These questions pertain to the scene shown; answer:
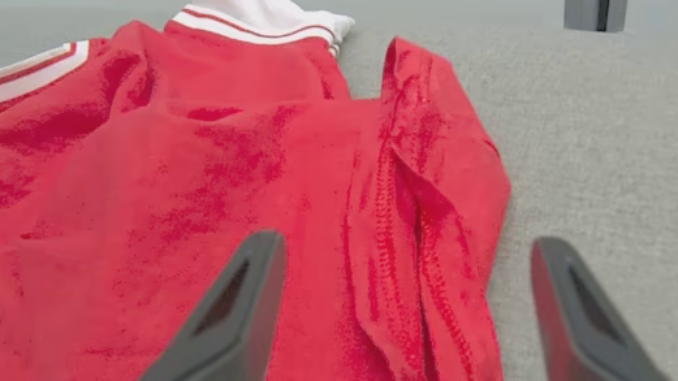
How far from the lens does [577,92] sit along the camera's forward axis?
12.08 inches

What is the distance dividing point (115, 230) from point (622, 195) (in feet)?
0.597

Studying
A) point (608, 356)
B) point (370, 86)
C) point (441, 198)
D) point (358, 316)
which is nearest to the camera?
point (608, 356)

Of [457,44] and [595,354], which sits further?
[457,44]

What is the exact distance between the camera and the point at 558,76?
32.6 centimetres

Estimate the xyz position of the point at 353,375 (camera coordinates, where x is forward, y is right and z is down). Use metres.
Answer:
(0.175, 0.004, 0.051)

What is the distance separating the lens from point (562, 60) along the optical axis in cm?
34.6

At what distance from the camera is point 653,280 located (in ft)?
0.651

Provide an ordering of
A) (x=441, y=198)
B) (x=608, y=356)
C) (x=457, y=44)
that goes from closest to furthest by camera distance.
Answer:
(x=608, y=356), (x=441, y=198), (x=457, y=44)

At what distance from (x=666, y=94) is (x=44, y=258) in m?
0.275

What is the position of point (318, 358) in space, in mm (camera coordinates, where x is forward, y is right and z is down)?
(181, -6, 48)

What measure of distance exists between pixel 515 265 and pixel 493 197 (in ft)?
0.083

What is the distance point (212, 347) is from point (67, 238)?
0.543 feet

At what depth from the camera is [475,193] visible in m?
0.214

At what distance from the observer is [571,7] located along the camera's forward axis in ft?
2.108

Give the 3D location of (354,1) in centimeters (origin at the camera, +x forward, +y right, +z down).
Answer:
(76.0, 2.0, -22.1)

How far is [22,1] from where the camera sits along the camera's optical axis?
104.6 centimetres

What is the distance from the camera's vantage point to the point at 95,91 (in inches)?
12.63

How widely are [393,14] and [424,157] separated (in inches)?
21.88

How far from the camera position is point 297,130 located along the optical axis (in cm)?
25.6

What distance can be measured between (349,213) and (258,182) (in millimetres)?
41

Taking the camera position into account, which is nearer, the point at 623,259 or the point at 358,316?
the point at 358,316

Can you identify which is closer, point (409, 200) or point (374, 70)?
point (409, 200)
